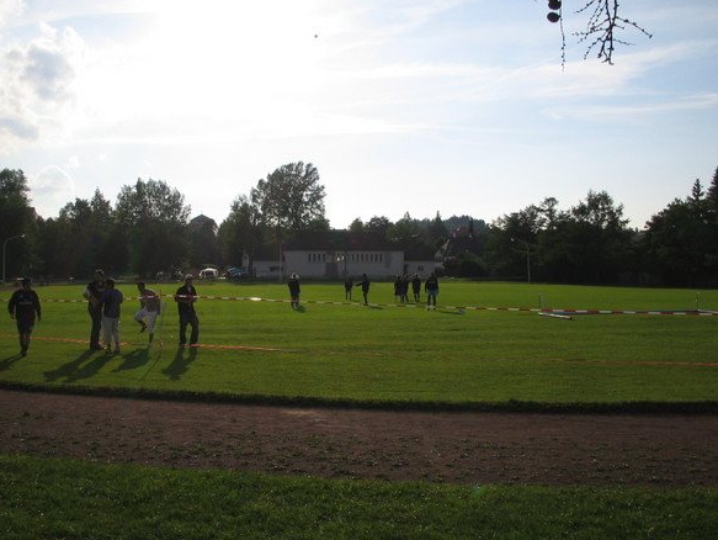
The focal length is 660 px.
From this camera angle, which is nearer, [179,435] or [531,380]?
[179,435]

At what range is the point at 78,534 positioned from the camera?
17.3 ft

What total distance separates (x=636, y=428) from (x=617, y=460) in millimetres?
1905

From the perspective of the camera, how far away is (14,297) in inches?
612

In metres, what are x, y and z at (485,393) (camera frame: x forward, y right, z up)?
(11.11, 2.14, -2.09)

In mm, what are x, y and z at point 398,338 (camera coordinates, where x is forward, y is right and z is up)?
(19748, 1183, -2060)

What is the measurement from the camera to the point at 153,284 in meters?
78.1

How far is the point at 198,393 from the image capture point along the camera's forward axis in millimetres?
11085

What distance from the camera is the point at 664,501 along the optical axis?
5.99 metres

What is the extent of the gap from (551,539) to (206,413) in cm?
609

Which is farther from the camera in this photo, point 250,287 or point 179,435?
point 250,287

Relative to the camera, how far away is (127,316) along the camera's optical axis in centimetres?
2831

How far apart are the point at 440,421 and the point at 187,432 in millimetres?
3550

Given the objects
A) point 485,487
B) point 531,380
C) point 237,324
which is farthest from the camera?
point 237,324

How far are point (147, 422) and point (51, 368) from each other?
564 cm

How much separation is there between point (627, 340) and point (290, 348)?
9783mm

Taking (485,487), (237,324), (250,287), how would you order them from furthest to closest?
1. (250,287)
2. (237,324)
3. (485,487)

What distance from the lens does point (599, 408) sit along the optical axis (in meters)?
10.2

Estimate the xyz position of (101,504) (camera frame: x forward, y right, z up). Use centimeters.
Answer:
(585, -231, -211)

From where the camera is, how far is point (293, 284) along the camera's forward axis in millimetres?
33397

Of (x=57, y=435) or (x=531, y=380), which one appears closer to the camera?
(x=57, y=435)

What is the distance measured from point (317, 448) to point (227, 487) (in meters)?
1.82

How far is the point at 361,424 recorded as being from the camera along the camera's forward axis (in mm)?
9225
